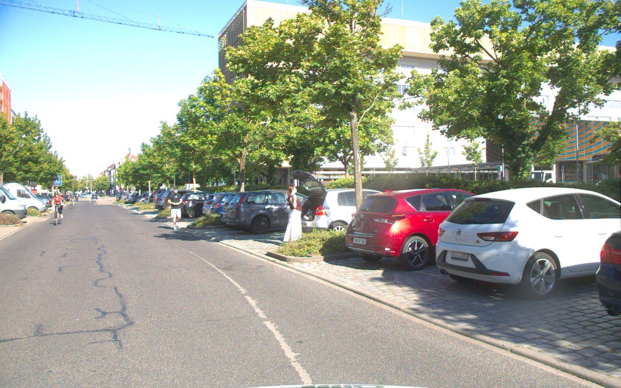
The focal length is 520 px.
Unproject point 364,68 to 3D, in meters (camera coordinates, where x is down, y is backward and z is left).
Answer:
(-2.66, -11.89, -1.11)

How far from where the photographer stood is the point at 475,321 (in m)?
6.34

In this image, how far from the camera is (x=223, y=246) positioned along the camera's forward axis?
16018 mm

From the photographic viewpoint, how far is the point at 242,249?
14.7 m

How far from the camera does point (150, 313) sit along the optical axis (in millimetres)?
6917

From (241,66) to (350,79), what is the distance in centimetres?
279

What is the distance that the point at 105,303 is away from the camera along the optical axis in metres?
7.62

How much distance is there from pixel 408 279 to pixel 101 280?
5578 mm

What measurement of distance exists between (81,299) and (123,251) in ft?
22.4

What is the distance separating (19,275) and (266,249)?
20.0ft

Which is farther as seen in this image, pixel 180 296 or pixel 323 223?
pixel 323 223

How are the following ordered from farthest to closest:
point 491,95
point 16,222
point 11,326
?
point 16,222, point 491,95, point 11,326

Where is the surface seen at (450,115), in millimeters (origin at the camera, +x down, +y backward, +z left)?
(-2625, -19166, -4939)

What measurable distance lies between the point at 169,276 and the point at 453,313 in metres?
5.50

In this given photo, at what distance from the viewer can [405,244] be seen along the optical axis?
32.0 ft

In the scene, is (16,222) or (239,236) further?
(16,222)

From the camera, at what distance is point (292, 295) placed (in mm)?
8159

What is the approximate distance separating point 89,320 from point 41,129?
45391 millimetres

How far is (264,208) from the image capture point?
18626 mm

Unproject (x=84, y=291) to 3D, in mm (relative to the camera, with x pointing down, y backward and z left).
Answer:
(1579, -8602, 3803)

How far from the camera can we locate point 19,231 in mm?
25478

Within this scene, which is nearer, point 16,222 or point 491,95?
point 491,95

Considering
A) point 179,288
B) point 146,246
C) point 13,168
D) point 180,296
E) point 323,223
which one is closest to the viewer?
point 180,296
